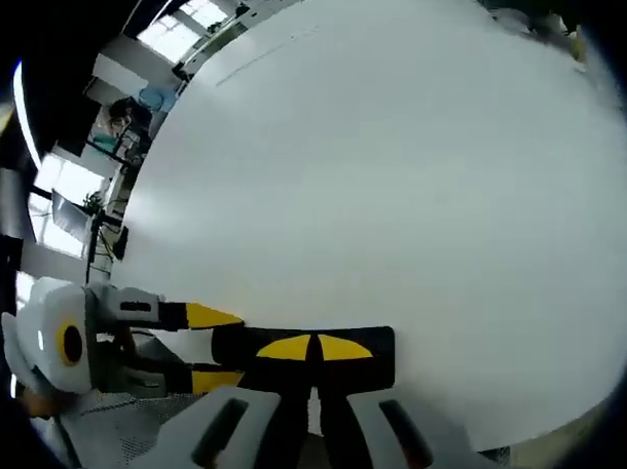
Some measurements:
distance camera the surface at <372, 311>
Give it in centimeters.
12.2 centimeters

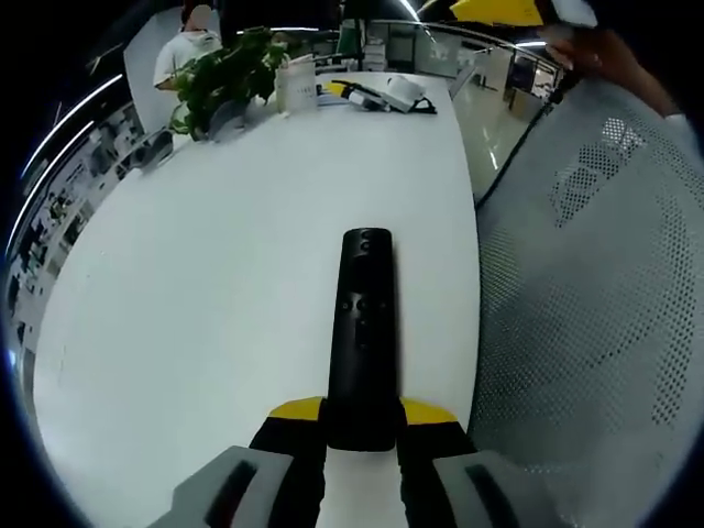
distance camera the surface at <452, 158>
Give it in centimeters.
26.6 centimeters

